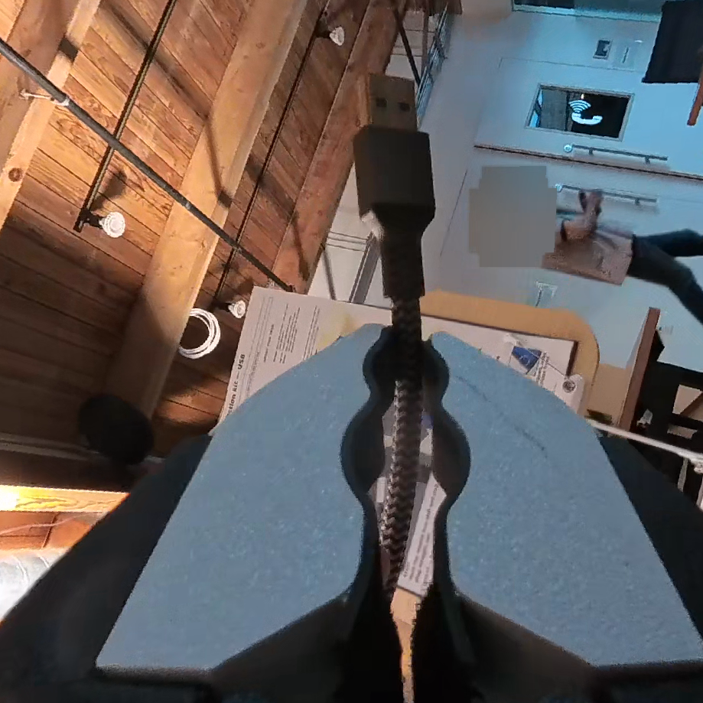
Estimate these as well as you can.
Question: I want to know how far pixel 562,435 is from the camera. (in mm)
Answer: Approximately 91 mm

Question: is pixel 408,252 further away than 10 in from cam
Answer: No

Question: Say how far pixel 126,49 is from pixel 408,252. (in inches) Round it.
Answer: Approximately 146 in

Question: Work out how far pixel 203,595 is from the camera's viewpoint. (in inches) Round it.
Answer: Approximately 3 in

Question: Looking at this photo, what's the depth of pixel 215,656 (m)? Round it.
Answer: Approximately 0.06 m

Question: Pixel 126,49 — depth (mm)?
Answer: Approximately 3337 mm

